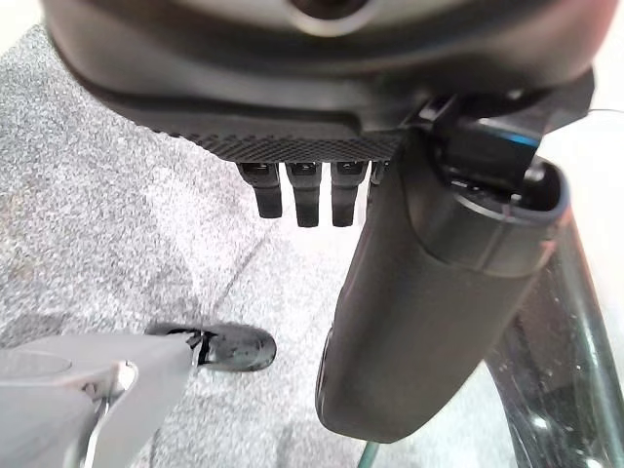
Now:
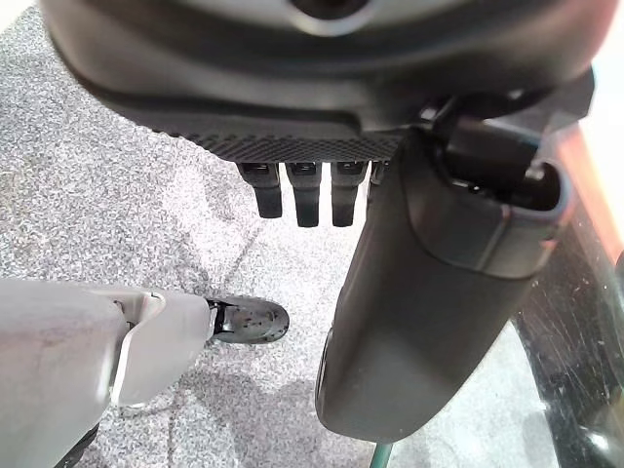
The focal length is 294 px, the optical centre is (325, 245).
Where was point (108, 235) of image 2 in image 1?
[101, 258]
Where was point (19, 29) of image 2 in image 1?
[23, 48]
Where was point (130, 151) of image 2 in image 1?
[127, 173]
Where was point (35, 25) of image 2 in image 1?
[39, 44]
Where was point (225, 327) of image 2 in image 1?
[210, 357]
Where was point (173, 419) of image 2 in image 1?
[154, 448]
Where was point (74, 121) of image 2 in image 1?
[73, 142]
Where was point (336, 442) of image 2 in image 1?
out of view
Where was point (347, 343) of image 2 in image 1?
on the gripper
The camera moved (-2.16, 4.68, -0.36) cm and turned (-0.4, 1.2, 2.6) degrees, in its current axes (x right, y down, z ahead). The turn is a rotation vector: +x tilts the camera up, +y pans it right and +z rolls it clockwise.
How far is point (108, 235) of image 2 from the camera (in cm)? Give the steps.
In image 1: (101, 258)
Lens distortion: small
Without the rotation = (101, 258) rotated by (0.4, -1.2, -2.6) degrees = (92, 267)
Disparity in y = 267 − 235 = 32 px
Pixels from centre = 267 − 245 = 22 px
Depth = (focal length × move down − pixels from centre × move ahead) / disparity = (294 × 4.68 − 22 × (-0.36)) / 32 = (1375.92 − (-7.92)) / 32 = 1383.84 / 32 = 43.2 cm
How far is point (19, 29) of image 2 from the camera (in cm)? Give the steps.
In image 1: (23, 48)
Lens distortion: too large to triangulate
Depth ≈ 47.0 cm
